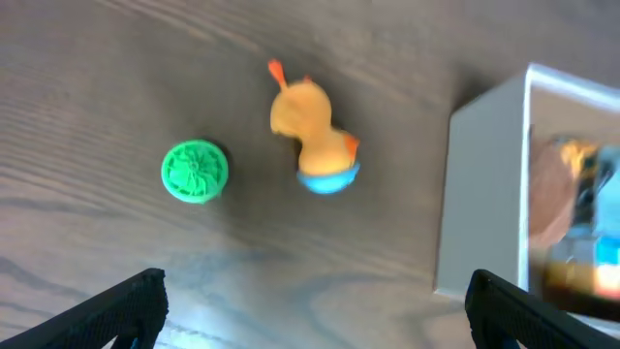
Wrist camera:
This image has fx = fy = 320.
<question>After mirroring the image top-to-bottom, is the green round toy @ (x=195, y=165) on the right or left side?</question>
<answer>Left.</answer>
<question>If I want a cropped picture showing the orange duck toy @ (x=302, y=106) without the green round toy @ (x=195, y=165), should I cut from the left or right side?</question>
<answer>Left.</answer>
